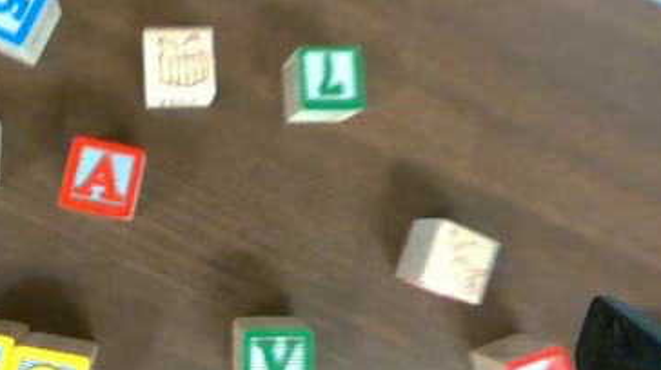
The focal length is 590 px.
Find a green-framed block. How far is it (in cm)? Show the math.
Location: (273, 347)
Endpoints: (235, 360), (313, 360)
Size in pixels = 313 - 235 = 78 px
True size ~ 3.4 cm
Depth = focal length * true size / size in pixels = 590 * 3.4 / 78 = 25.7 cm
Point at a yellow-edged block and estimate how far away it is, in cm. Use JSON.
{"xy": [51, 363], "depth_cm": 24.2}
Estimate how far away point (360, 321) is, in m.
0.297
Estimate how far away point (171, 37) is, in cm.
27.3
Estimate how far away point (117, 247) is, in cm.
28.4
